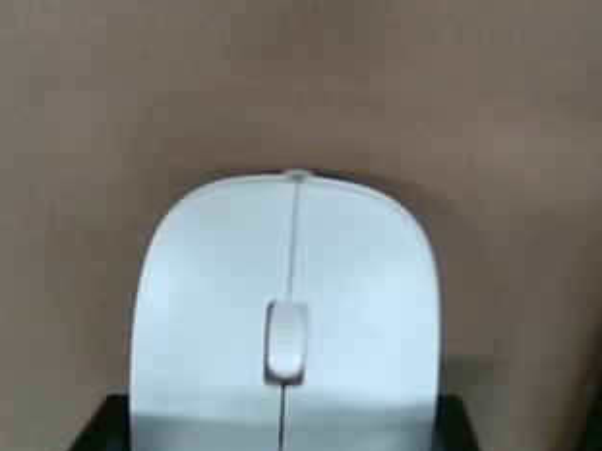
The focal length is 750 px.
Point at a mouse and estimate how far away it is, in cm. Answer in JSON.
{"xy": [287, 337], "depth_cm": 13.4}
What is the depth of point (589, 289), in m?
0.148
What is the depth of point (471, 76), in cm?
13.5
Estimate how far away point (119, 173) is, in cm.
14.3
